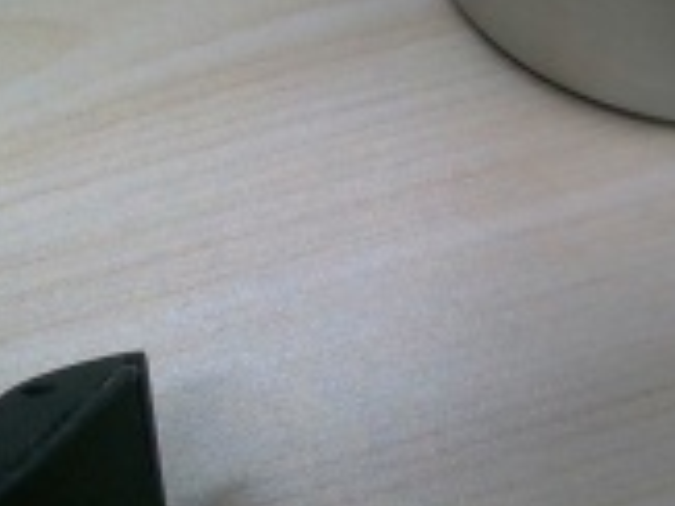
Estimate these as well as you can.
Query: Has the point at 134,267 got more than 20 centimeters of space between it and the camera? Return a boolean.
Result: False
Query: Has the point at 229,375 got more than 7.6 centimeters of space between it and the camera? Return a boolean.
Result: True
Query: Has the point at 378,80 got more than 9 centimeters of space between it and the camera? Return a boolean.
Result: True
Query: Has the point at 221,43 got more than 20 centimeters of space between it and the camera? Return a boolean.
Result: False
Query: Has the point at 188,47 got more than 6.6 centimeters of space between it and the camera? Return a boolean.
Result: True
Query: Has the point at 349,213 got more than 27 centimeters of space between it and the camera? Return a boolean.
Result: False
